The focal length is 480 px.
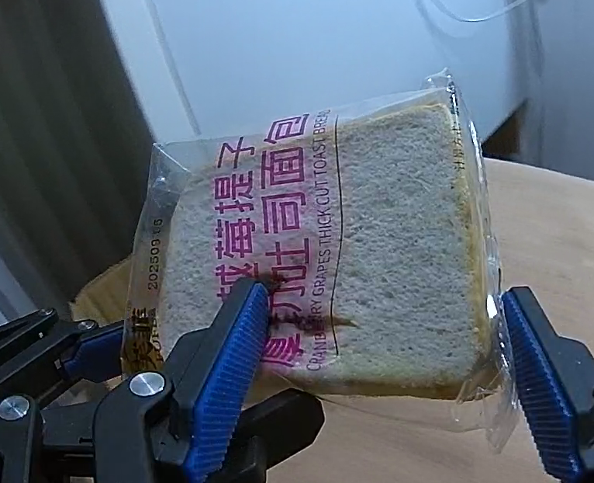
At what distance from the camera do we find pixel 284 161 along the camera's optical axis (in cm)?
13.2

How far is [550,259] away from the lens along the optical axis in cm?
32.4

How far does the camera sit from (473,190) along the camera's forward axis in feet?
0.347

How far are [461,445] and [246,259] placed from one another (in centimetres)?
19.1

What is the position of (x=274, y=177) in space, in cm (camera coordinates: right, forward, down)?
(-0.6, 13.2, -1.8)

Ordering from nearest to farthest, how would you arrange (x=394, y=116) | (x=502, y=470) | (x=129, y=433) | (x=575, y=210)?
(x=129, y=433)
(x=394, y=116)
(x=502, y=470)
(x=575, y=210)

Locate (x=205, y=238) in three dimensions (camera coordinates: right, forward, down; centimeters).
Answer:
(-2.7, 13.9, -0.1)

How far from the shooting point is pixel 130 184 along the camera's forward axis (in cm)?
51.0

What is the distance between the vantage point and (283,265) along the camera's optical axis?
0.122 meters

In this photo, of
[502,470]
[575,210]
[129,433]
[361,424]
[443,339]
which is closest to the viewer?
[129,433]

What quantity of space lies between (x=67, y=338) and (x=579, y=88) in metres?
0.846

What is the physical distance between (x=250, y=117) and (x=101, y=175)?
18.2cm

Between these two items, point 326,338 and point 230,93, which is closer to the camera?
point 326,338

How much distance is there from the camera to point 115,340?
6.07 inches

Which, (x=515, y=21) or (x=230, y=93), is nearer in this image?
(x=230, y=93)

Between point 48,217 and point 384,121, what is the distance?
44.9cm

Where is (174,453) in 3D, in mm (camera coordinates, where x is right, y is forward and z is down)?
(-21, 72, 35)

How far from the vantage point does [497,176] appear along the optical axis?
0.425m

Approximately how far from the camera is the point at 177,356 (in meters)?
0.092

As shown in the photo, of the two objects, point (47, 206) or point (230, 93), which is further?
point (47, 206)

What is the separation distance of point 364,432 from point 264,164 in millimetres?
200

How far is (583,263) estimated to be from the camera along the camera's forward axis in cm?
30.9

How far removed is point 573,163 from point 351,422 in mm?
765
